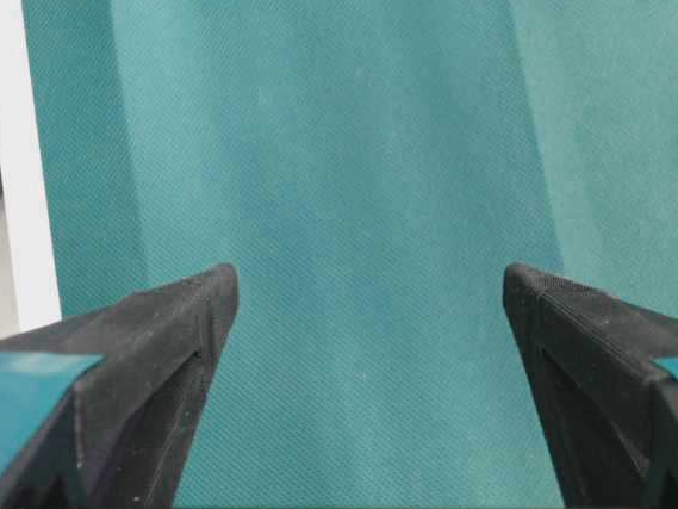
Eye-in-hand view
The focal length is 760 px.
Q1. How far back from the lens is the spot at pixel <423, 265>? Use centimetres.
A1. 23.4 cm.

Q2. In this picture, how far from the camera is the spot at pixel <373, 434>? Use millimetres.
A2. 228 mm.

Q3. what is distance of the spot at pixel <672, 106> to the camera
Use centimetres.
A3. 23.6 cm.

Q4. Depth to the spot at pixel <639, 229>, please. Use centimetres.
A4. 23.1 cm.

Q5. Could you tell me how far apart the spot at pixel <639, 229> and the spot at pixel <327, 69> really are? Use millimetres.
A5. 110 mm.

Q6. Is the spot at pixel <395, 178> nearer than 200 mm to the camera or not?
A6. No.

